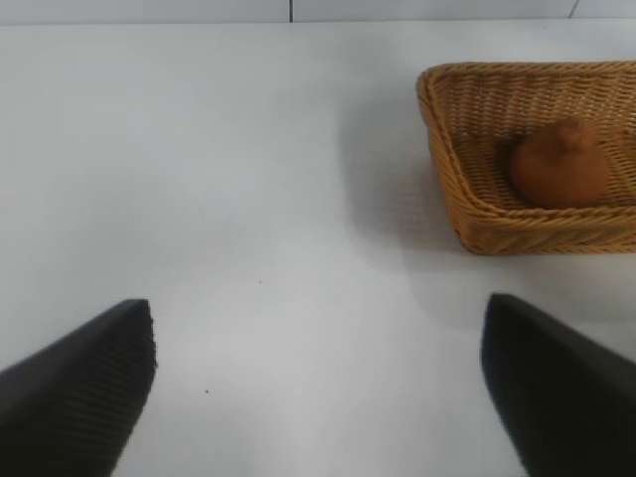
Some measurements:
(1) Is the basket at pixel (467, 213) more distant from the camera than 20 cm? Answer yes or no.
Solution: Yes
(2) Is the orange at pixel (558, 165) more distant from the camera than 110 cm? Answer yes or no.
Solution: No
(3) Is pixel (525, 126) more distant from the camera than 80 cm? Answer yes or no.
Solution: No
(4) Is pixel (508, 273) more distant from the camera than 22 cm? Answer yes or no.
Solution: Yes
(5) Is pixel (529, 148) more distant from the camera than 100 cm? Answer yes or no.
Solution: No
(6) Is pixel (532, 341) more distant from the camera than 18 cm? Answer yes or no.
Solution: No
